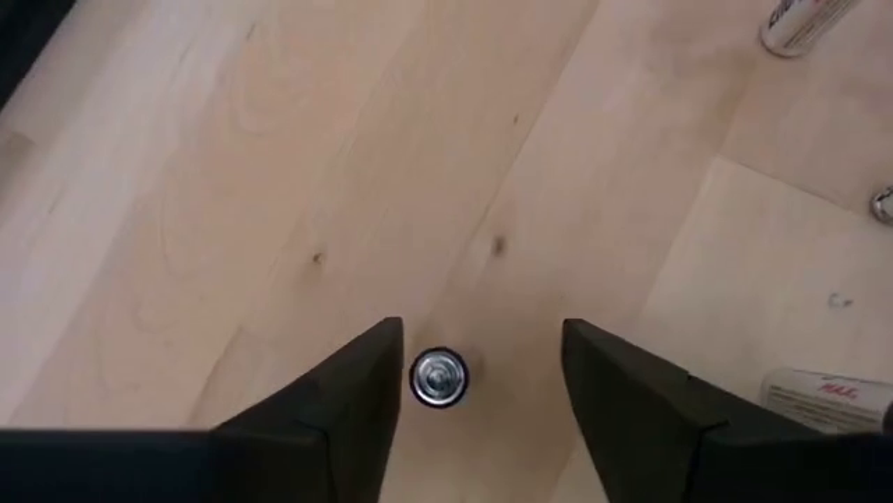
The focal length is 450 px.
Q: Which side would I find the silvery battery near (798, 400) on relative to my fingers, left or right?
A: Right.
